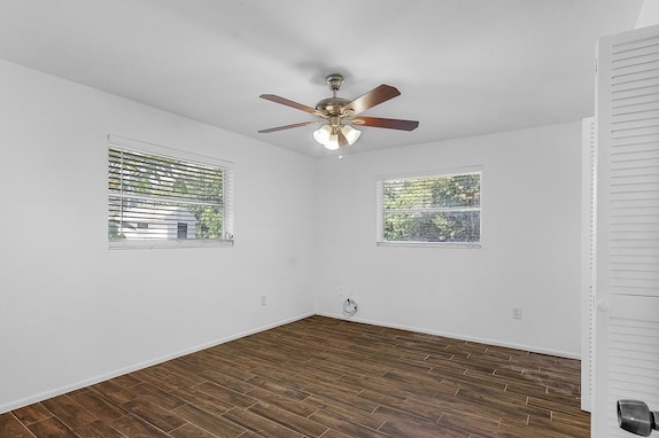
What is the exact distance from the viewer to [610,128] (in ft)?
4.48

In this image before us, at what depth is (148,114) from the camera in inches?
131

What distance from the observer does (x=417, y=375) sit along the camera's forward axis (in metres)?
3.07

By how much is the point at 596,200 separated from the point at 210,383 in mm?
2891

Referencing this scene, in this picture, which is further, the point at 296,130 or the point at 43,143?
the point at 296,130

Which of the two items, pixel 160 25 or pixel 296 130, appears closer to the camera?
pixel 160 25

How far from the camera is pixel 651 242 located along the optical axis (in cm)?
127

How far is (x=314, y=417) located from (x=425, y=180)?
3226mm

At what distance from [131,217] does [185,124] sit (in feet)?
3.56

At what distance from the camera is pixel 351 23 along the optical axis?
1.99 metres

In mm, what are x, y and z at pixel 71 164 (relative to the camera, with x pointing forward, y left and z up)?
(2812, 2022, 426)

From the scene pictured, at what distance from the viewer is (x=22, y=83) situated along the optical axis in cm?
256

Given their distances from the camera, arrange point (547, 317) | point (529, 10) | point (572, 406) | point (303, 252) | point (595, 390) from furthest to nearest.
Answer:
1. point (303, 252)
2. point (547, 317)
3. point (572, 406)
4. point (529, 10)
5. point (595, 390)

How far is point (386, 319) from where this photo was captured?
475 cm

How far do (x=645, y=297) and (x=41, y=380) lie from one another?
3.64m

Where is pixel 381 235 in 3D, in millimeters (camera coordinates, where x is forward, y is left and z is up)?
(4936, -731, -236)

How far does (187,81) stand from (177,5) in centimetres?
97

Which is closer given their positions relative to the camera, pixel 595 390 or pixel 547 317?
pixel 595 390

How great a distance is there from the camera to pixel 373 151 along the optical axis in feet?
16.2

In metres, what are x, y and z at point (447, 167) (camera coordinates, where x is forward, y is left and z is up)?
(4.36, -1.45, 0.62)

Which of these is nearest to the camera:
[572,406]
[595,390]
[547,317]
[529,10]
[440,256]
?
[595,390]

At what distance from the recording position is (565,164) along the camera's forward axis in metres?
3.66

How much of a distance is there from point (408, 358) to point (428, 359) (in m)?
0.20
